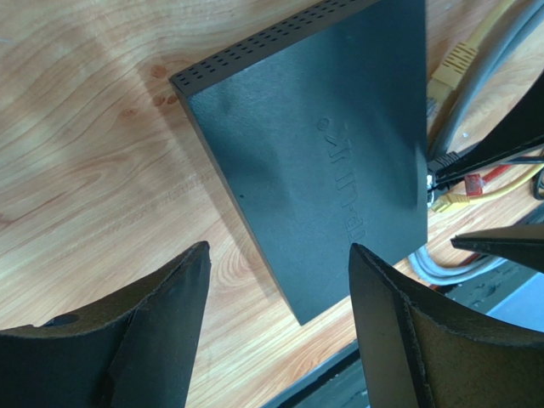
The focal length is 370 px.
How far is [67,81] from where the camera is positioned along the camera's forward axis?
0.399ft

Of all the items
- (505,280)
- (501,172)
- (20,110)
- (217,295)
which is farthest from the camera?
(505,280)

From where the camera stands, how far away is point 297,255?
0.184 metres

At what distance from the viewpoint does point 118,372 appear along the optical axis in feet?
0.217

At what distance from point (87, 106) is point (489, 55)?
8.12 inches

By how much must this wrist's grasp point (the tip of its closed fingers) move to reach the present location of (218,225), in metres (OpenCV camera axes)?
(-0.029, -0.009, 0.034)

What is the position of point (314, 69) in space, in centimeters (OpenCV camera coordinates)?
(1.6, -4.9, 13.4)

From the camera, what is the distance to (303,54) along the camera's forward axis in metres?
0.129

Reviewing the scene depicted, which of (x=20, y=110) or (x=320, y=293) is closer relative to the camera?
(x=20, y=110)

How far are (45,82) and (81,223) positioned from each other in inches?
2.21

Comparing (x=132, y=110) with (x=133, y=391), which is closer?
(x=133, y=391)

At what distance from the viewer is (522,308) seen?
539 mm

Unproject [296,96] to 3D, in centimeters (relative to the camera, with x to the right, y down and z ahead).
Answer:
(0.9, -4.0, 13.6)

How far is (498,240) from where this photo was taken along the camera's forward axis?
175mm

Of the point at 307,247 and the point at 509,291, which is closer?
the point at 307,247

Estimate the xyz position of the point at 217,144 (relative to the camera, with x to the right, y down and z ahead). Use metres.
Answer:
(-0.019, -0.021, 0.132)

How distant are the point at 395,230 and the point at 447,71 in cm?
9.2

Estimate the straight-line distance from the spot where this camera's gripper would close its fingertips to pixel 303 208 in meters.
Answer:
0.029

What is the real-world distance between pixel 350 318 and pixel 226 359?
0.364ft

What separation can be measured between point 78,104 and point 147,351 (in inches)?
3.53

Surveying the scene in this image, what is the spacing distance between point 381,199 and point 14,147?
16.0 cm

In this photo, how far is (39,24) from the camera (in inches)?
4.35

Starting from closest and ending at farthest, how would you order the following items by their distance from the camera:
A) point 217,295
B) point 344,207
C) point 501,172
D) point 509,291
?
1. point 344,207
2. point 217,295
3. point 501,172
4. point 509,291

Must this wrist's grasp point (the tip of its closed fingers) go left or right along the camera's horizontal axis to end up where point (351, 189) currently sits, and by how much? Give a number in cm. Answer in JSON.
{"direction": "right", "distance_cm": 3.6}

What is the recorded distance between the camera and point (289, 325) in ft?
0.863

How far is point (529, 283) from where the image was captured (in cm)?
48.9

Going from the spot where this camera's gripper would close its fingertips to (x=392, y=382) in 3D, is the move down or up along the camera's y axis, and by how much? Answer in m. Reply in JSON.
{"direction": "down", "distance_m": 0.025}
